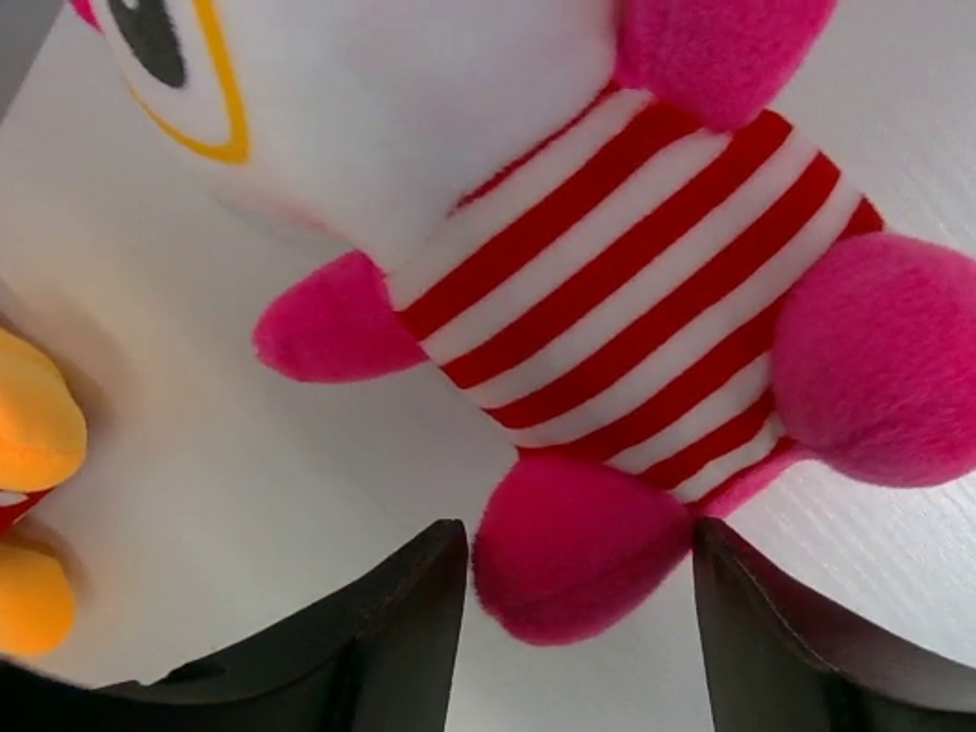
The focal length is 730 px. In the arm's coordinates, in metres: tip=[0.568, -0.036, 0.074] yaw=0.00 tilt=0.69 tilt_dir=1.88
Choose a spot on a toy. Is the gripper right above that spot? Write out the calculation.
Toy: pixel (26, 417)
Where the gripper would land: (577, 539)
Error right in the picture ~ -0.146 m
Error up in the picture ~ 0.019 m
Picture right, in the arm's axes = (cos(yaw), sin(yaw)) = (cos(0.00), sin(0.00)) = (1.000, 0.000)
Picture up, in the arm's axes = (-sin(yaw), cos(yaw)) = (0.000, 1.000)
Move = error right * picture right + error up * picture up = -0.146 * (1.000, 0.000) + 0.019 * (0.000, 1.000) = (-0.146, 0.019) m
New position = tip + move = (0.568, -0.036) + (-0.146, 0.019) = (0.422, -0.017) m
Length of the move = sqrt((-0.146)**2 + 0.019**2) = 0.147 m
Lined up (within 0.02 m)? 0.147 >= 0.02, so no
